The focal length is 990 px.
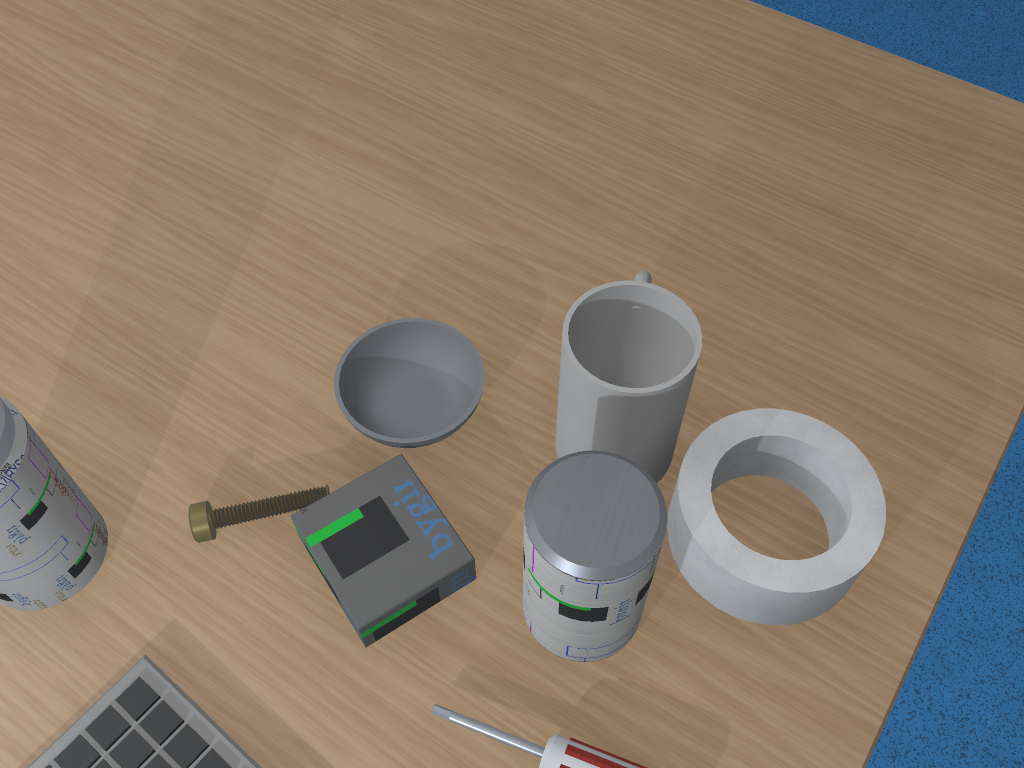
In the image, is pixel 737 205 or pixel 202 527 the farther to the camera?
pixel 737 205

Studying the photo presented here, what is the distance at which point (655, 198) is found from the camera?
728mm

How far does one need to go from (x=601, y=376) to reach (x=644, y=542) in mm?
181

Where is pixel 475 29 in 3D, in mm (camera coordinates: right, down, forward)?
(-31, -299, 837)

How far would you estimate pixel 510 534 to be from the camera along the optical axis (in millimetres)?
580

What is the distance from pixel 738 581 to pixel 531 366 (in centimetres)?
20.2

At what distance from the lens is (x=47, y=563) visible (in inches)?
20.48

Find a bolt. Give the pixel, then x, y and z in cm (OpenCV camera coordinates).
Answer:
(246,512), at (-15.3, 7.4, 57.2)

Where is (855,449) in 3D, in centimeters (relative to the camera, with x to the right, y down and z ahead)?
(19.2, 3.7, 55.6)

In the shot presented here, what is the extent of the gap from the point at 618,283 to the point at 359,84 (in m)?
0.37

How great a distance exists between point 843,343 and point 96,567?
1.578 ft

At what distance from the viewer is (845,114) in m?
0.78

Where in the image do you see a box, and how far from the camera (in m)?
(384,549), 0.543 m

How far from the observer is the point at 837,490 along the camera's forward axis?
1.832ft

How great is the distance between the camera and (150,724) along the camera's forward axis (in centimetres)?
50.5

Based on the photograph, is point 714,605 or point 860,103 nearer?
point 714,605

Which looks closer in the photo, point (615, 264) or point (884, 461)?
point (884, 461)

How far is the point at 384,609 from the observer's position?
0.52m

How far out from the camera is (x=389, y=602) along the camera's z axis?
20.72 inches
